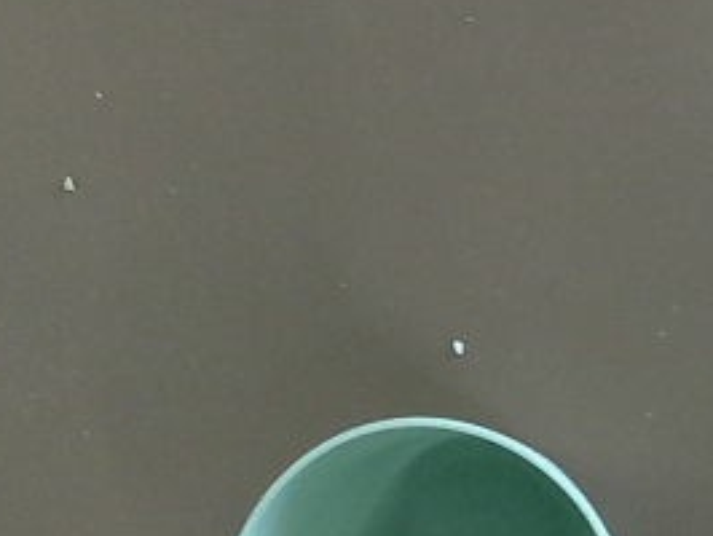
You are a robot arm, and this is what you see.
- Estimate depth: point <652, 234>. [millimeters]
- around 299 mm
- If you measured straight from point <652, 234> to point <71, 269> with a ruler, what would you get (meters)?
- around 0.151 m
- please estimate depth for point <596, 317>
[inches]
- around 11.9 in
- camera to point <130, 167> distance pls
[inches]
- around 13.1 in
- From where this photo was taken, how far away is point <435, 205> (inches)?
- around 12.3 in
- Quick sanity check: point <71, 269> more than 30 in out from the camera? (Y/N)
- N
